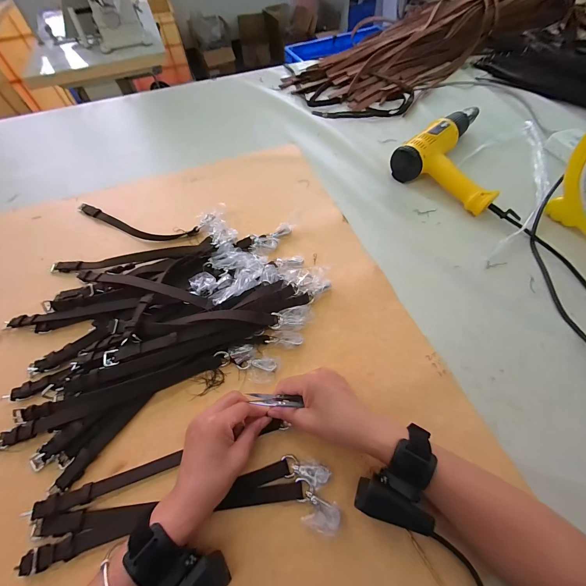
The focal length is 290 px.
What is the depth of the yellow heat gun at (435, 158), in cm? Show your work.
Endpoints: (453, 112), (477, 215)
Real size ≈ 21.6 cm
Apparent size = √((477 − 453)² + (215 − 112)²) = 106 px
Depth = focal length × real size / apparent size = 290 × 21.6 / 106 = 59.1 cm
